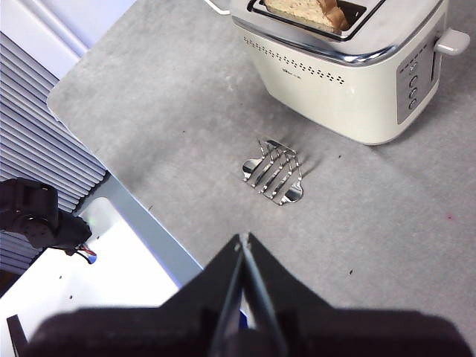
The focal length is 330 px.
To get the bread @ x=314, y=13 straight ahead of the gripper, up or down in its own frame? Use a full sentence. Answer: To aim directly at the bread @ x=314, y=13, the end effector must shift, in its own frame, up.
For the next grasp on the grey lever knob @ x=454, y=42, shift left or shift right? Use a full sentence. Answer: Compared with the jaws, the grey lever knob @ x=454, y=42 is off to the right.
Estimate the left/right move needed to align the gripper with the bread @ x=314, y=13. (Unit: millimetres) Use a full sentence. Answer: Measured sideways from the fingers, the position of the bread @ x=314, y=13 is 75 millimetres right.
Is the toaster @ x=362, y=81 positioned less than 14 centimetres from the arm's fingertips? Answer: no
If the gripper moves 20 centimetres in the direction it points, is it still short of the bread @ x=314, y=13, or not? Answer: yes
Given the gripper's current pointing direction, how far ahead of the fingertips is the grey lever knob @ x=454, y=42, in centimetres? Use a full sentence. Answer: Along where the gripper points, the separation between its tips and the grey lever knob @ x=454, y=42 is 27 centimetres.
